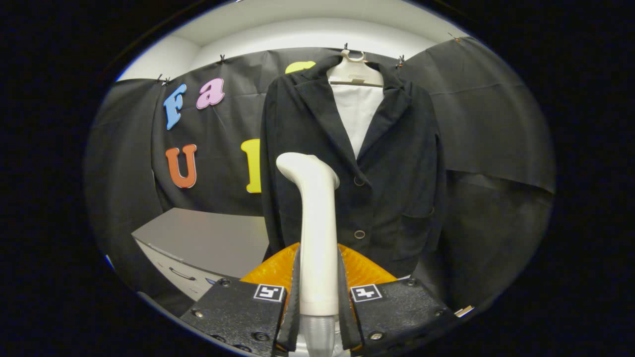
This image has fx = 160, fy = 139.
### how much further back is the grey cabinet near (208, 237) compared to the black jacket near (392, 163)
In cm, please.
5.1 cm farther.

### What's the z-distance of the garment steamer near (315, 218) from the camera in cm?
12.8 cm from the camera.

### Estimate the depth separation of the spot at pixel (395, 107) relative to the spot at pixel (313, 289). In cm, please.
It's 19.4 cm deeper.

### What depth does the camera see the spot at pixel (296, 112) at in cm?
Looks like 28.8 cm.

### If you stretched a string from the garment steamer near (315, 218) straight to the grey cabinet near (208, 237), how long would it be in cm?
I'd say 43.2 cm.

